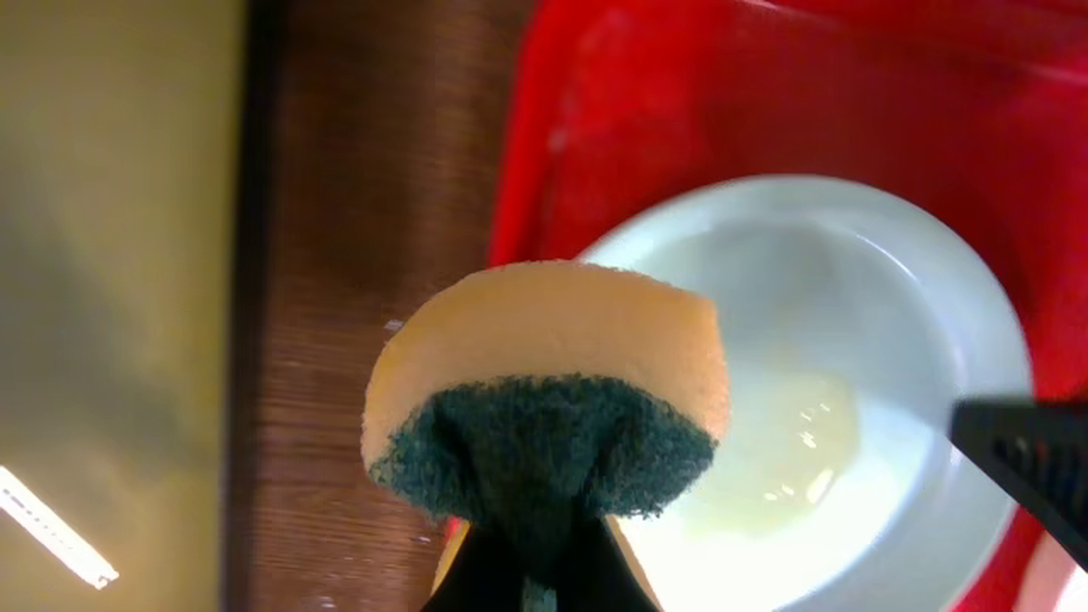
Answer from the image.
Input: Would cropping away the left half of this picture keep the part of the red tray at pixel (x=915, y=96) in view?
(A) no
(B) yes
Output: B
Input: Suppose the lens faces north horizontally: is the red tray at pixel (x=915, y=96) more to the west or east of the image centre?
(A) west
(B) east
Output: B
